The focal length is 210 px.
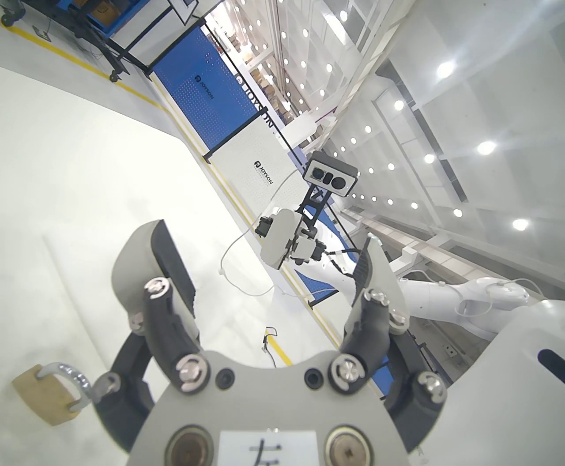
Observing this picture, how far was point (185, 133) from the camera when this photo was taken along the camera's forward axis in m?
3.113

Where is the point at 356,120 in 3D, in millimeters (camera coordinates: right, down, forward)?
(3155, -4363, 7917)

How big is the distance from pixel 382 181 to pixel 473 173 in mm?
2853

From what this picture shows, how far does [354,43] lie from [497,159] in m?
5.534

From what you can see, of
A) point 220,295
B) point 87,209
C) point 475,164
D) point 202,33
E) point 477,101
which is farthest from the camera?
point 475,164

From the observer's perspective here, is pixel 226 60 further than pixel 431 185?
No

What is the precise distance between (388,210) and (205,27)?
801.8cm

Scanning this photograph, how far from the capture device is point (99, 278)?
0.226 meters

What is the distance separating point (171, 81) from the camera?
2.940 m

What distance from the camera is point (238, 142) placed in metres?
3.097

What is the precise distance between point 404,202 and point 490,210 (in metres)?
2.671

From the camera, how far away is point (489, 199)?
18.363ft

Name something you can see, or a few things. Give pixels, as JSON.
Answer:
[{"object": "padlock", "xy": [43, 392]}]

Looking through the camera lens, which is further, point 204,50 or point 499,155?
point 499,155

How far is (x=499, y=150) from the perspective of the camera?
4.875m

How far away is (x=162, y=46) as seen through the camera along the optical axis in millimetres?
2719

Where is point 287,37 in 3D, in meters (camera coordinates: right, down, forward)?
(0.474, -7.082, 7.220)

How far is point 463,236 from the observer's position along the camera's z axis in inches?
266.86
